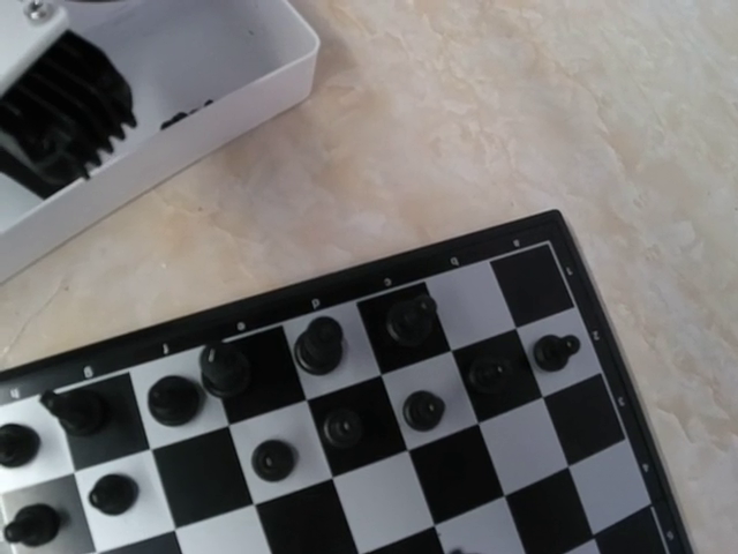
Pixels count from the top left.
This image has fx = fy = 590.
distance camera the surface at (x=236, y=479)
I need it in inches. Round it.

8 inches

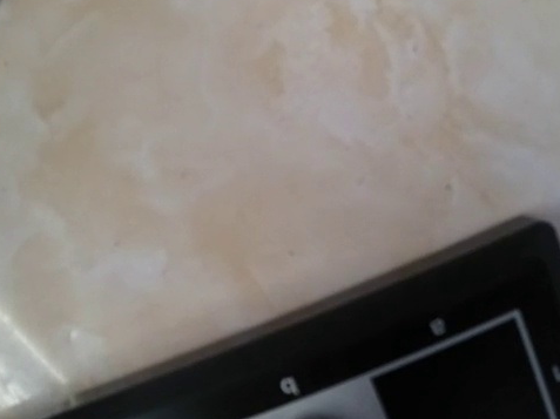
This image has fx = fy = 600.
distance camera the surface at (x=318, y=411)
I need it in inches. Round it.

5 inches

